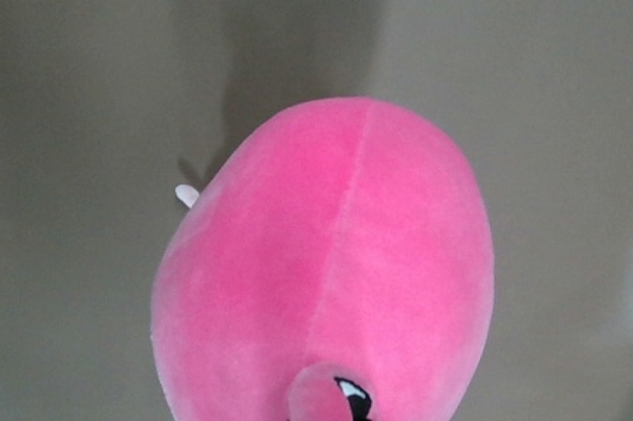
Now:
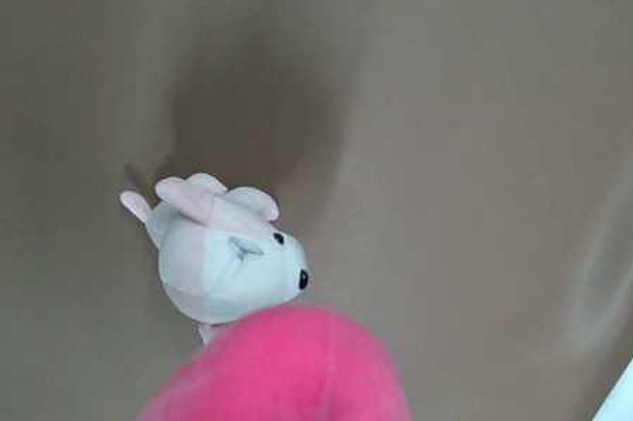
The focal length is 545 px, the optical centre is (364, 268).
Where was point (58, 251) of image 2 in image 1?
[116, 246]
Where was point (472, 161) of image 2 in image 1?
[522, 143]
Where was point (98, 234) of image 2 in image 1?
[154, 228]
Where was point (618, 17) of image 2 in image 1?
out of view
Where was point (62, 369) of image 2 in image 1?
[122, 361]
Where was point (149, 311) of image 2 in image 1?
hidden
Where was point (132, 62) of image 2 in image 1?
[182, 57]
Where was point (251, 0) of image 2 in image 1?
out of view
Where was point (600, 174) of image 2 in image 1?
out of view
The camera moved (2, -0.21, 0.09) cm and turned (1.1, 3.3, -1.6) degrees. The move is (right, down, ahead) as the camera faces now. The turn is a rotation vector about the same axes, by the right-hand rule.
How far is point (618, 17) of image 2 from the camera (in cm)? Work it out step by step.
In image 1: out of view, so can't triangulate
Estimated depth ≈ 51.3 cm
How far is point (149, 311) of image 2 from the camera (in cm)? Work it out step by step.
In image 1: hidden, so can't triangulate
Estimated depth ≈ 58.3 cm
